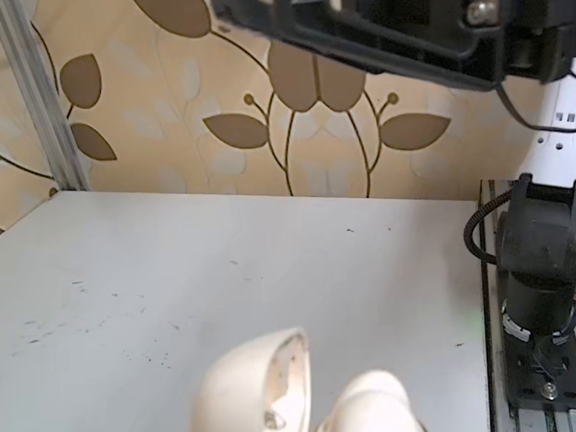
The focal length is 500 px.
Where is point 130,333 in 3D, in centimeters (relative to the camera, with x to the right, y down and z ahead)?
(-16.5, 12.1, 58.2)

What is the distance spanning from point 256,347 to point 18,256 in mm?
771

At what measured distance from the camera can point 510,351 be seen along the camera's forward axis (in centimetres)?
43.9

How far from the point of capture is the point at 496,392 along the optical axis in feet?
1.373

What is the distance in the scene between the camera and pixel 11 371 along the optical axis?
0.565 meters

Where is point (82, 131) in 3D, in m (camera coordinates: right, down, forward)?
(-0.346, -0.138, 0.948)

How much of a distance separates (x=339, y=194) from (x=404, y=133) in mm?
154

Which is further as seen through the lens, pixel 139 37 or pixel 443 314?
pixel 139 37

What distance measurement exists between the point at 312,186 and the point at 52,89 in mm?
458

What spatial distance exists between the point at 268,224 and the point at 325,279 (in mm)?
158

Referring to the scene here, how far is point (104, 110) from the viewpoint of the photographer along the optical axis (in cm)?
91.3

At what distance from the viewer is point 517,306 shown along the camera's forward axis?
43.5 cm

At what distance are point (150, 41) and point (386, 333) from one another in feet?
1.883

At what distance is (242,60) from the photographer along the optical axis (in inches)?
30.94

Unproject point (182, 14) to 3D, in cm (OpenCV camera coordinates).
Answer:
(-14.7, -28.1, 78.4)

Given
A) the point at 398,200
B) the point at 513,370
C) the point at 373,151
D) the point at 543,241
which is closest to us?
the point at 543,241

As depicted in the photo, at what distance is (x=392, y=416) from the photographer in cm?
7.3

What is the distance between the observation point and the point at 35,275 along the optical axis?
2.352 feet

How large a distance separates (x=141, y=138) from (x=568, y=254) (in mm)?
737

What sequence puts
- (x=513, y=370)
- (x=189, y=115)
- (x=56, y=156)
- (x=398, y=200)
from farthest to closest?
(x=56, y=156)
(x=189, y=115)
(x=398, y=200)
(x=513, y=370)

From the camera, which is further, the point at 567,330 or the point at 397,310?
the point at 397,310

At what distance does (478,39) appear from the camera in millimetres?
156

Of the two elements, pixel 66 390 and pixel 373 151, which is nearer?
pixel 66 390
